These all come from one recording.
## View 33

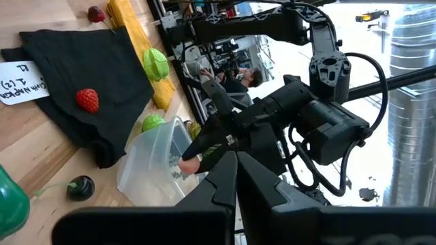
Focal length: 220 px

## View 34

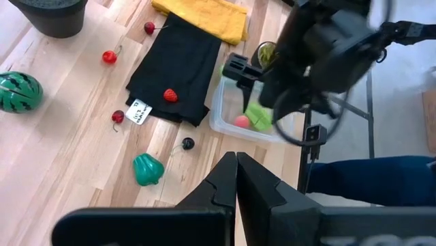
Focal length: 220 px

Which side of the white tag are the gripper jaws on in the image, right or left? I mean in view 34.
Right.
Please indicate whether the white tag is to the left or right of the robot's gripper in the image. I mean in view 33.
Left.
